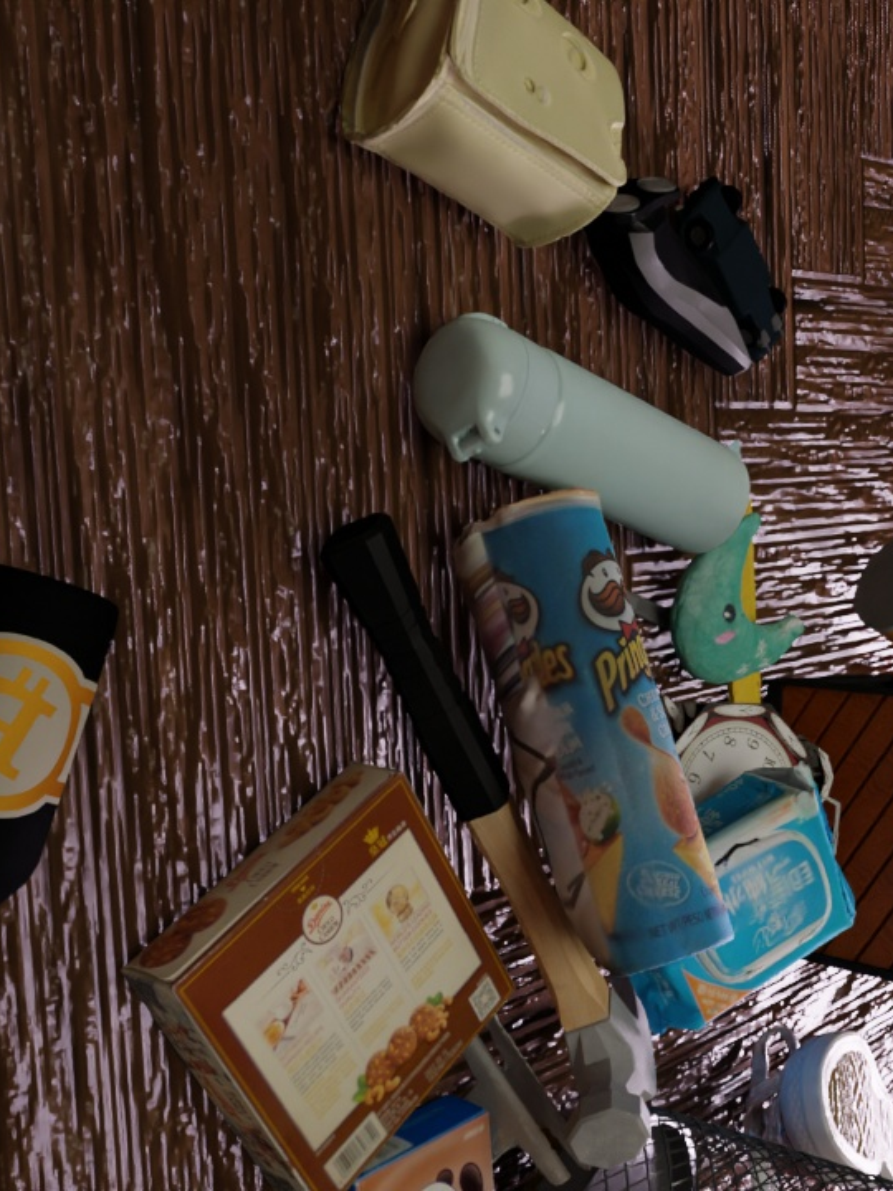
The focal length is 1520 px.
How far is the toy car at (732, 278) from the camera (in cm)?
89.3
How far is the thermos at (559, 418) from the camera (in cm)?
78.7
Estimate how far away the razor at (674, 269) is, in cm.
84.3
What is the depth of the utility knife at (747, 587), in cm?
92.8
